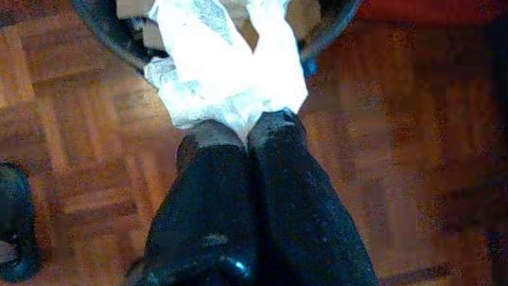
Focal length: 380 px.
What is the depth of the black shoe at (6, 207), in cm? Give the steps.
Physical size ≈ 19.8 cm
Endpoints: (1, 164), (16, 281)
Size in the image = √((16 - 1)² + (281 - 164)²) = 118 px
Depth = focal length · physical size / size in the image = 380 · 19.8 / 118 = 63.8 cm
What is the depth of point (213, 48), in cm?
9.0
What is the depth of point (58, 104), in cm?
62.6
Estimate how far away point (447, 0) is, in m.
0.550
